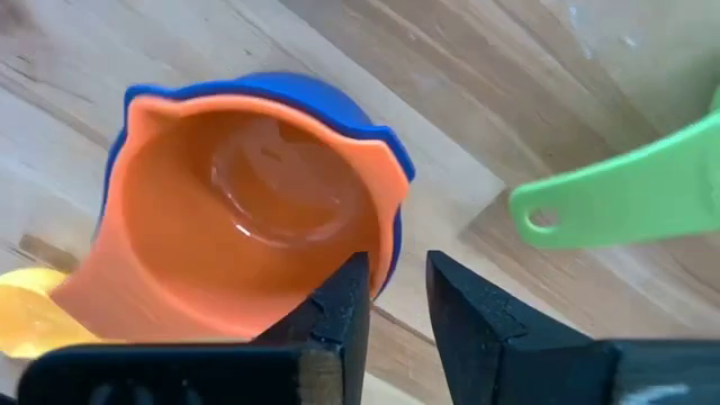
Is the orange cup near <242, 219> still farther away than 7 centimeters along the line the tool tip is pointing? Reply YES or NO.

NO

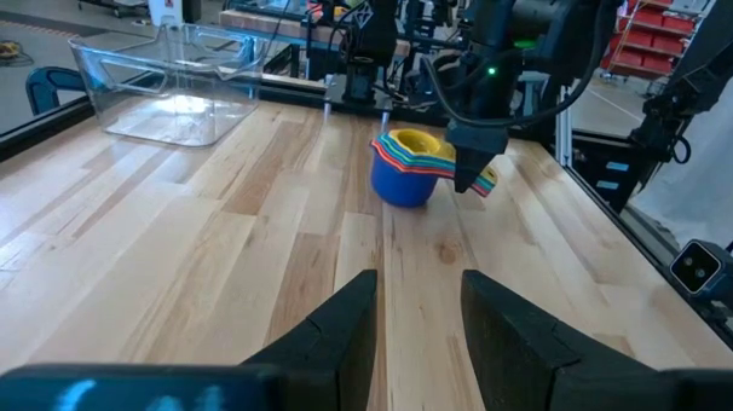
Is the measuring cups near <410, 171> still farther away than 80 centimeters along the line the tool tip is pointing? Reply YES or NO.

NO

